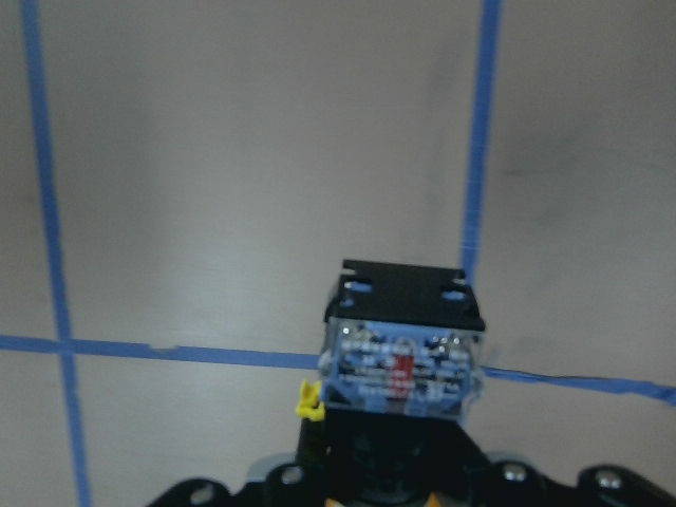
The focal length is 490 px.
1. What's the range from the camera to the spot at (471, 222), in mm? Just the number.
272
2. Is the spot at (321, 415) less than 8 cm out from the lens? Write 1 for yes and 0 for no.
0
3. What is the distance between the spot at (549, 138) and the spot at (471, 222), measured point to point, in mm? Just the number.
59
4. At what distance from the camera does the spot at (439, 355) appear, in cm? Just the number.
10.2
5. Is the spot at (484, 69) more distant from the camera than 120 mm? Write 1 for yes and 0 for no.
1
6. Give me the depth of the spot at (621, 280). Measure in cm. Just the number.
27.5
